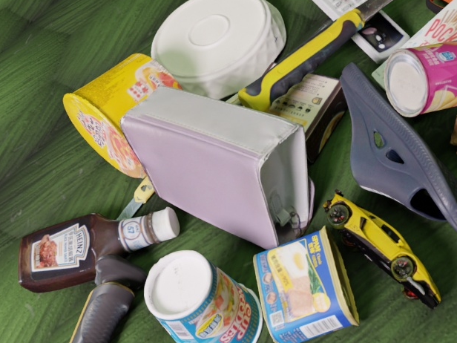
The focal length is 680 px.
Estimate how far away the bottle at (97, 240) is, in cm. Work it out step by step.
Edges: (17, 271), (178, 218)
True size ≈ 20.2 cm
Size in the image = √((178 - 17)² + (271 - 218)²) = 169 px
Distance = focal length × true size / size in the image = 680 × 20.2 / 169 = 81.3 cm
